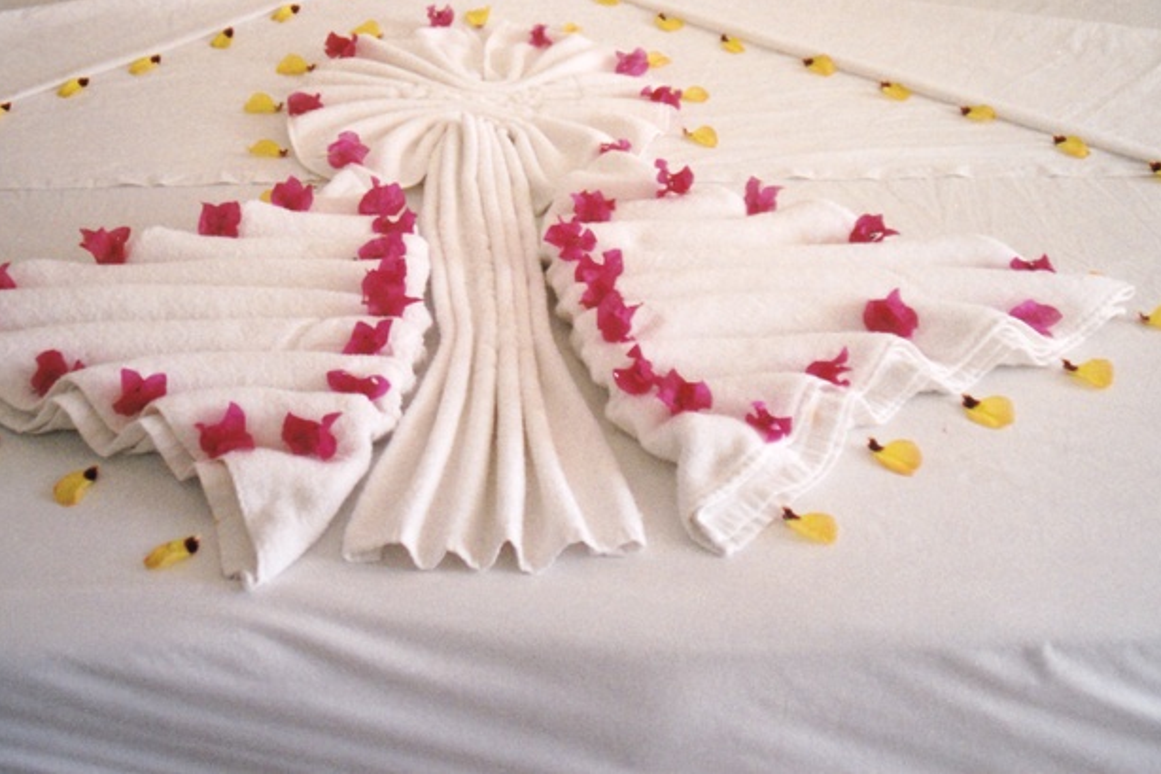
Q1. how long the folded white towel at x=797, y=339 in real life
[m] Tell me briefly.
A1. Roughly 0.55 m.

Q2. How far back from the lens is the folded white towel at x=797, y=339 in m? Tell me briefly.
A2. Roughly 2.18 m from the viewpoint.

